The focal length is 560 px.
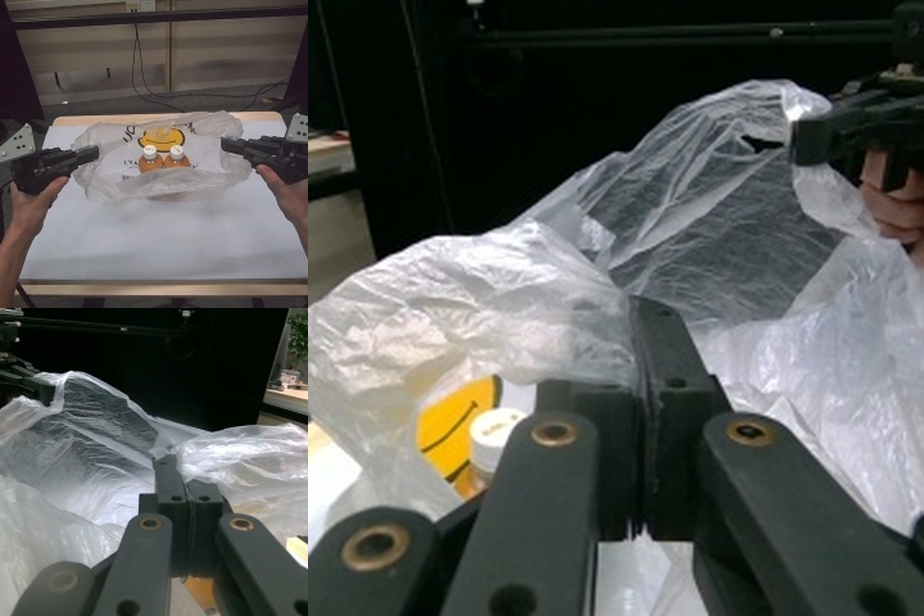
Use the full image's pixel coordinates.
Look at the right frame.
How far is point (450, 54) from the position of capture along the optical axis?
1.445 meters

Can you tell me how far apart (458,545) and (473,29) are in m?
1.605

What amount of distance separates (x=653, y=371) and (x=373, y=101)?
1.454m

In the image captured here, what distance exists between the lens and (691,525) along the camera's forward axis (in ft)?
0.269

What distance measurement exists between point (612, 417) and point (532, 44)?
4.878 ft

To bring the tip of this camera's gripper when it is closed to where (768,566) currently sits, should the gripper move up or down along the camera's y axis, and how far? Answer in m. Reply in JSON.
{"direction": "down", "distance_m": 0.018}

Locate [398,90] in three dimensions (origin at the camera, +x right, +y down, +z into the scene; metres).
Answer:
(-0.547, -0.547, 1.358)

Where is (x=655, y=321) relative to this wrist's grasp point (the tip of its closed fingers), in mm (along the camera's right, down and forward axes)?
(8, -5, 2)

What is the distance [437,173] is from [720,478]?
1.575 m

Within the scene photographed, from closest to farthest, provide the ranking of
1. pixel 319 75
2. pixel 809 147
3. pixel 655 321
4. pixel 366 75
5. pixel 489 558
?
1. pixel 489 558
2. pixel 655 321
3. pixel 809 147
4. pixel 366 75
5. pixel 319 75

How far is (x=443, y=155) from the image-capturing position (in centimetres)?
149.5

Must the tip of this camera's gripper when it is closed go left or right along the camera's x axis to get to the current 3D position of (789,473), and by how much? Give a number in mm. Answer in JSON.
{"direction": "right", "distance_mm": 21}

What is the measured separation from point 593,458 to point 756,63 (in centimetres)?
129.9

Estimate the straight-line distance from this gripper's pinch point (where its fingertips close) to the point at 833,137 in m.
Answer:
0.217

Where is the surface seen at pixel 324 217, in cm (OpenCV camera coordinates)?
(-94.9, -29.7, 173.5)

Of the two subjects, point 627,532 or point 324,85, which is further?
point 324,85

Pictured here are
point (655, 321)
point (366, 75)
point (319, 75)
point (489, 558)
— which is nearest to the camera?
point (489, 558)

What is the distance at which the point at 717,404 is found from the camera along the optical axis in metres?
0.085

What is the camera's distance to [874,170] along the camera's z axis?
1.109 feet

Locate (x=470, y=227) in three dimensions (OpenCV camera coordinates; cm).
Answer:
(-44.2, -24.5, 166.2)

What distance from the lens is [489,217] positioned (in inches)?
65.75

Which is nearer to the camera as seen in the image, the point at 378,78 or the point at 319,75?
the point at 378,78

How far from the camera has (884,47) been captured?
1.106 meters

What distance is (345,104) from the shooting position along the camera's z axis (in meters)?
1.250

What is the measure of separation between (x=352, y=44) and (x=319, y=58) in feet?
2.414

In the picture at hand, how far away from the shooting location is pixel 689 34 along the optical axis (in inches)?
48.01

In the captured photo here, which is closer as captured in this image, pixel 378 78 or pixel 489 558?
pixel 489 558
